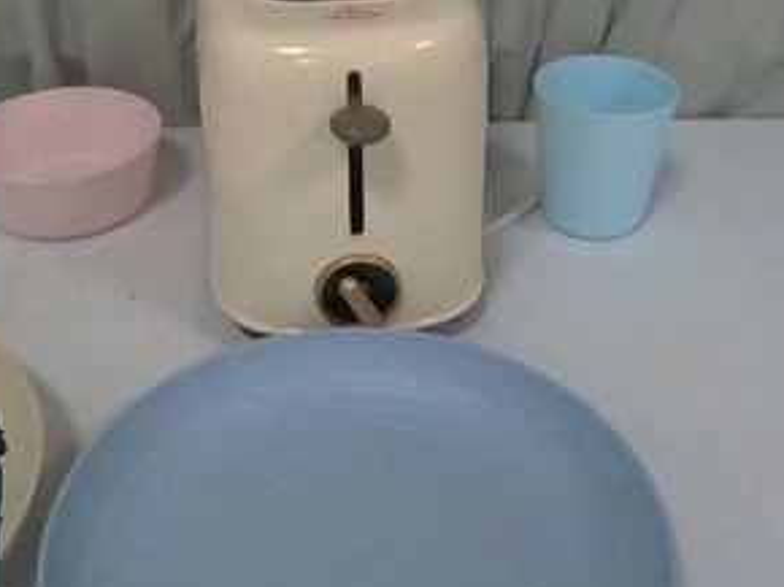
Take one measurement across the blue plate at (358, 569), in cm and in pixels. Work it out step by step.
True size: about 22.0 cm
Edges: (41, 574), (674, 574)
Apparent size = 674 - 41 = 633 px
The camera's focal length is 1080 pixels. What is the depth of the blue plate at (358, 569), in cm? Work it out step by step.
Distance = focal length * true size / apparent size = 1080 * 22.0 / 633 = 37.5 cm
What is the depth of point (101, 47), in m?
0.666
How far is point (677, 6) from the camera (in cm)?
65.4
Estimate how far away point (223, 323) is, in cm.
53.8
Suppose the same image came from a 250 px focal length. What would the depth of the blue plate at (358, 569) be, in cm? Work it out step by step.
Distance = focal length * true size / apparent size = 250 * 22.0 / 633 = 8.7 cm
